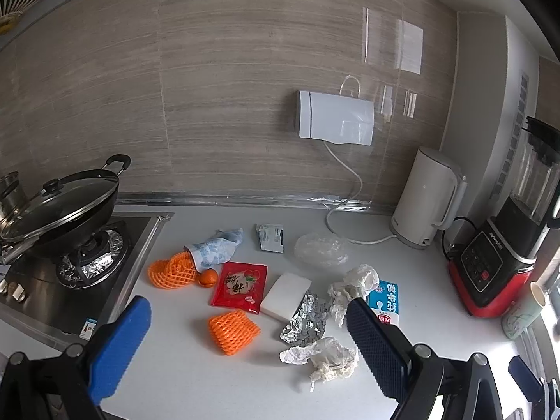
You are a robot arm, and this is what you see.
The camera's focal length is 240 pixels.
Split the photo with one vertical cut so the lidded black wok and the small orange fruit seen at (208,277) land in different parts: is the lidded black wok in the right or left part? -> left
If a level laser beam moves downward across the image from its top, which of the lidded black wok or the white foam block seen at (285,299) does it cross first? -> the lidded black wok
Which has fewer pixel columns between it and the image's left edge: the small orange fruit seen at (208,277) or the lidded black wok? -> the lidded black wok
